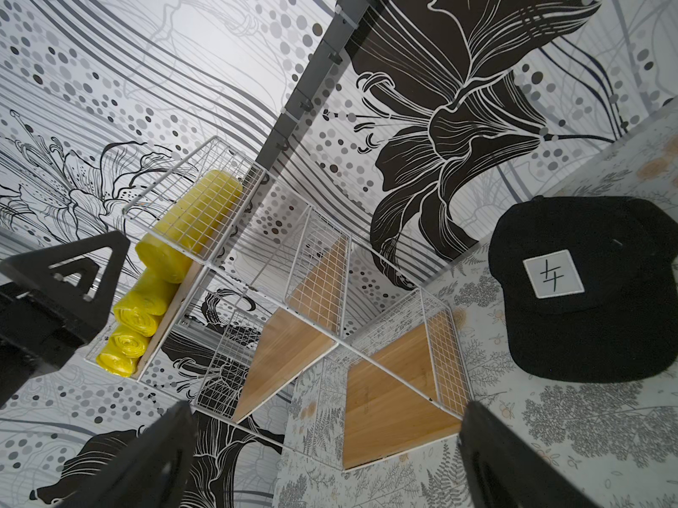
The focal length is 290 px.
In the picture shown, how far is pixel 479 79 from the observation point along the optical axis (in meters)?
0.436

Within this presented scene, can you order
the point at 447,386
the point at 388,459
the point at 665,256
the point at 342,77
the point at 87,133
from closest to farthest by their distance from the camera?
the point at 665,256 < the point at 447,386 < the point at 342,77 < the point at 388,459 < the point at 87,133

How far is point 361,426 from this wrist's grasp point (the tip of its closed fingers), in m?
0.529

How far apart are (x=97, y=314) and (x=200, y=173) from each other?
1.372ft

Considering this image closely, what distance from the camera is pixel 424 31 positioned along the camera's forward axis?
0.407 metres

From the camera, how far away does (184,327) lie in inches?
32.59

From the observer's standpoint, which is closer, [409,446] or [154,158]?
[409,446]

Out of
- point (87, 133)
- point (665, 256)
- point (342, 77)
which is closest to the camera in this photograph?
point (665, 256)

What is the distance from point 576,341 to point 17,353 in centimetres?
50.7

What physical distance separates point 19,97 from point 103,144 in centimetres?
14.5

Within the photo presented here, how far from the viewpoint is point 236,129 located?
502mm

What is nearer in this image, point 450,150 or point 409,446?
point 409,446

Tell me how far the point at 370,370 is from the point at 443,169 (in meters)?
0.404

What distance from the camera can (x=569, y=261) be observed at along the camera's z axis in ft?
1.109

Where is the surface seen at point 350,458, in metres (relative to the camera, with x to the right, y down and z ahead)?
(0.021, 0.359, 0.537)

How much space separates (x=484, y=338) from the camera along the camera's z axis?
452mm

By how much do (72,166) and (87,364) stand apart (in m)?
0.428

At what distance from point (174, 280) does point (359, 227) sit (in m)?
0.364

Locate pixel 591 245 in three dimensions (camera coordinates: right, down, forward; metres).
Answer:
(0.277, -0.009, 0.325)

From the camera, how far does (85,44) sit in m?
0.434

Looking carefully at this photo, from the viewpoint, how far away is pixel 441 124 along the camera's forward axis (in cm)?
47.8

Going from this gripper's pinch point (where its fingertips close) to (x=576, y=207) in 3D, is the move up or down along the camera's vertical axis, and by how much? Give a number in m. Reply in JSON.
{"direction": "up", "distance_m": 0.101}

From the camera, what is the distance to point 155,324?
341mm

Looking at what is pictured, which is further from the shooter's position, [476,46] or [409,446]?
[409,446]

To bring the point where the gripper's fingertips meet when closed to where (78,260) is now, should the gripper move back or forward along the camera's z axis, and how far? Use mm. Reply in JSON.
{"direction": "forward", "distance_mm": 164}

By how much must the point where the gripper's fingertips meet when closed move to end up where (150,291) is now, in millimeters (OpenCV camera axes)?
(-234, -7, 252)

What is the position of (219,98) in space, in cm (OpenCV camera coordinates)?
(-20.2, -24.5, 47.1)
